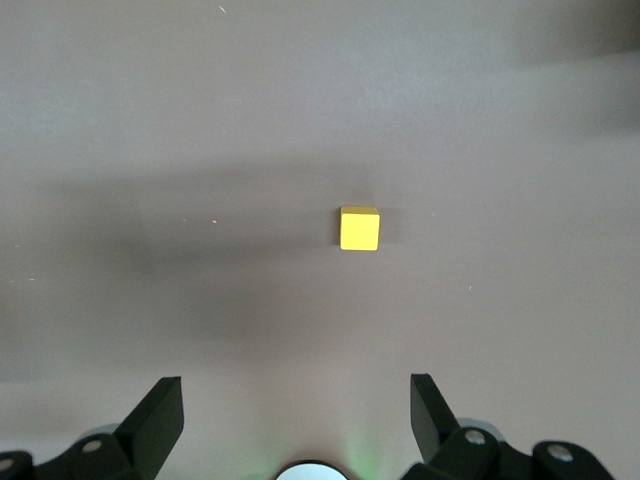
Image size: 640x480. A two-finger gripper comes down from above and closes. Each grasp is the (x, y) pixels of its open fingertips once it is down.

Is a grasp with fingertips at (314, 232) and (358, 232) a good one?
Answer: No

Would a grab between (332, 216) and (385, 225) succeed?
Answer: Yes

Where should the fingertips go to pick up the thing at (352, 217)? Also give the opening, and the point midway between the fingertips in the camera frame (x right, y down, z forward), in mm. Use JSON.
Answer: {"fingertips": [[334, 225], [383, 226]], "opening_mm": 69, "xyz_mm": [50, -22, 537]}

